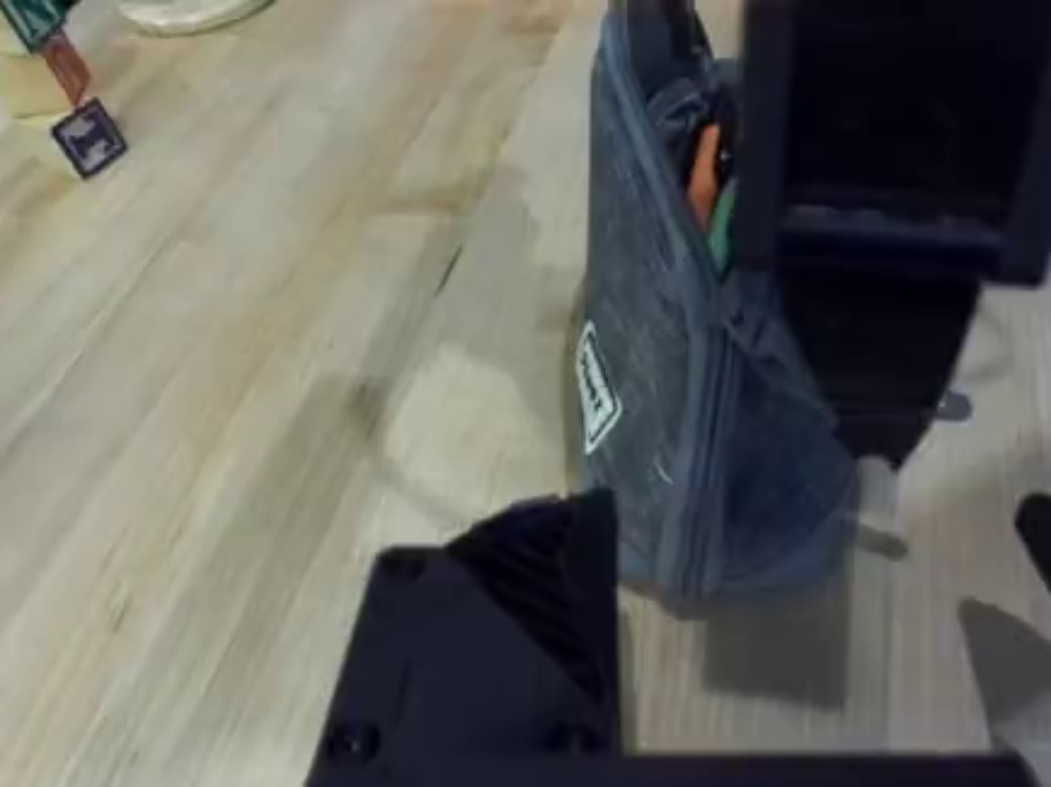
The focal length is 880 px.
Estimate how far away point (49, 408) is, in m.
0.34
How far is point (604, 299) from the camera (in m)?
0.26
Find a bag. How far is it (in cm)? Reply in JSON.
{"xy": [715, 451], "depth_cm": 21.8}
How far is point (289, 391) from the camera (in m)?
0.33
